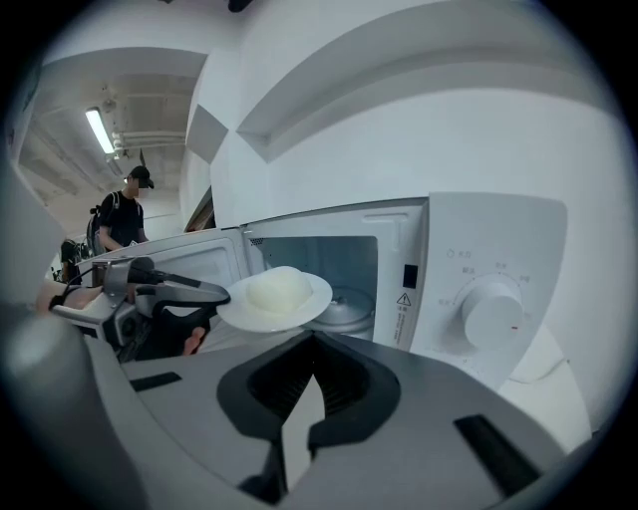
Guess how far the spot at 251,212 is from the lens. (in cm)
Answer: 63.1 centimetres
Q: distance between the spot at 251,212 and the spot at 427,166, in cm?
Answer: 65.7 centimetres
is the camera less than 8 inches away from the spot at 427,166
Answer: no
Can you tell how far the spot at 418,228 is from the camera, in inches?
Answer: 4.2 inches
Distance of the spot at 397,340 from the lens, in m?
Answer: 0.138 metres
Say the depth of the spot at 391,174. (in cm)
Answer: 34.1 centimetres
